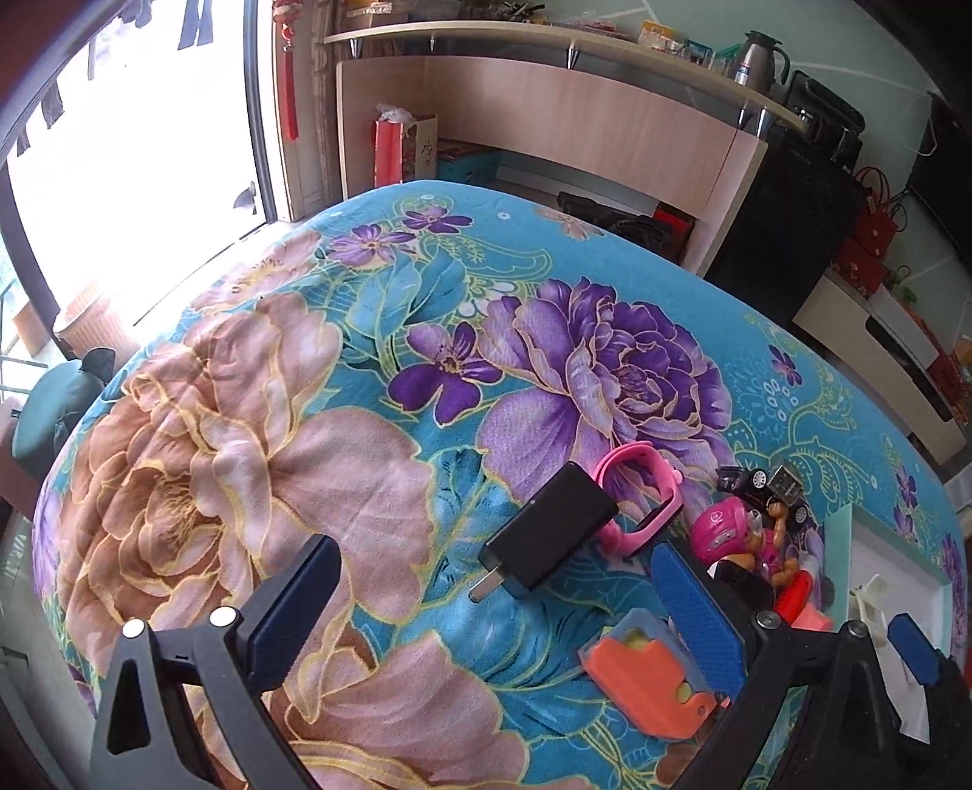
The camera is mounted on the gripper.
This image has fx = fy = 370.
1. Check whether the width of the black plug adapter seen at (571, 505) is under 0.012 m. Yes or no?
No
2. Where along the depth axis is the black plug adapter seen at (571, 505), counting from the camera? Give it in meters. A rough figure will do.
Around 0.14 m.
